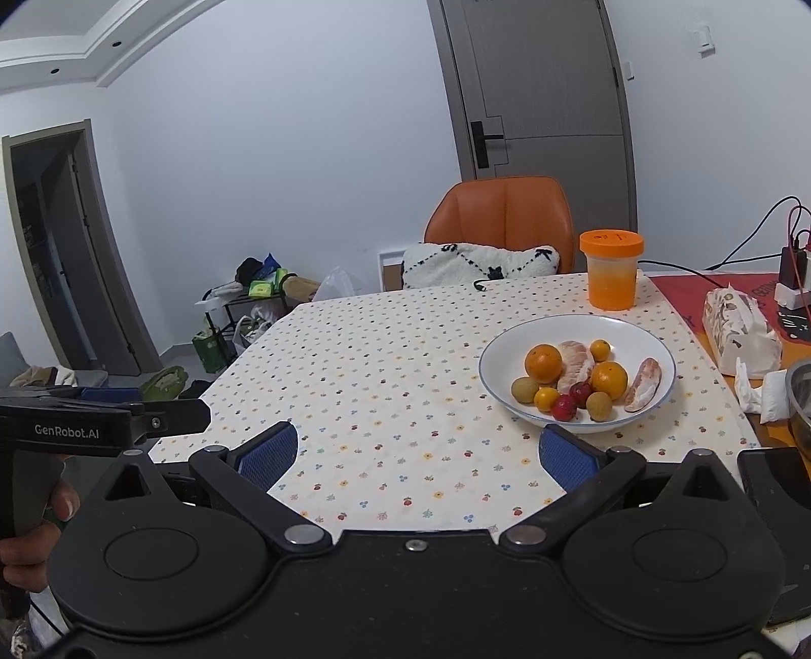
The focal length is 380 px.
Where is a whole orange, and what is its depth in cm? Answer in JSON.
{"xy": [542, 362], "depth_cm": 37.1}
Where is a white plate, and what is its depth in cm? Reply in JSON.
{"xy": [634, 344], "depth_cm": 37.8}
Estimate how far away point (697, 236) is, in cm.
106.3
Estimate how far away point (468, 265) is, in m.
1.034
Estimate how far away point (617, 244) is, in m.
0.468
